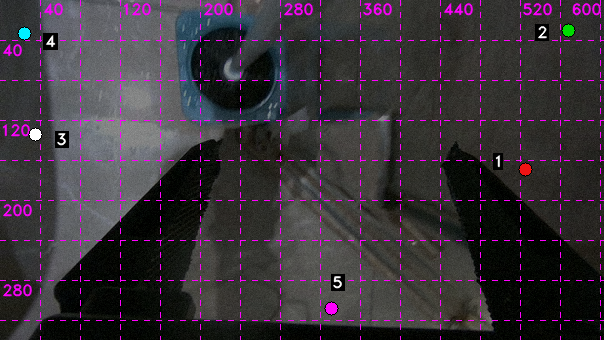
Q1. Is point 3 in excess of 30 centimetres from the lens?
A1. Yes.

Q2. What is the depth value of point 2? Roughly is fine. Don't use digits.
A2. Sixty-four centimetres.

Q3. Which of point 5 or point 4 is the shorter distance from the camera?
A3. Point 4.

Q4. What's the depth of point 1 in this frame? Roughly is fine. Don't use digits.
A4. Sixty-six centimetres.

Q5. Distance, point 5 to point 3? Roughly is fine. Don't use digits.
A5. Fifty-four centimetres.

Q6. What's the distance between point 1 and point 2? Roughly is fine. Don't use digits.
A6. Thirty centimetres.

